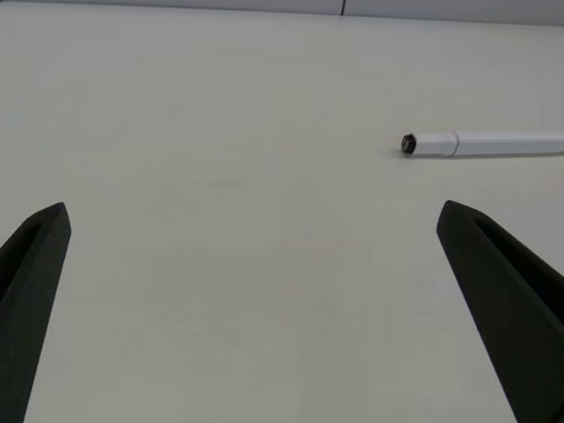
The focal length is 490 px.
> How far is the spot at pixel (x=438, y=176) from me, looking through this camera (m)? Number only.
0.364
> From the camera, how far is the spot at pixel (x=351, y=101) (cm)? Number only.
43.9
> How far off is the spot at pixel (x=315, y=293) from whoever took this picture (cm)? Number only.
26.2
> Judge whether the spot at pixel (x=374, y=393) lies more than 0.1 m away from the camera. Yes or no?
Yes
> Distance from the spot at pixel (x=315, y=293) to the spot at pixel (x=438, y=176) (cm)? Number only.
15.3
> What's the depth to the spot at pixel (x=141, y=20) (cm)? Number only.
54.2
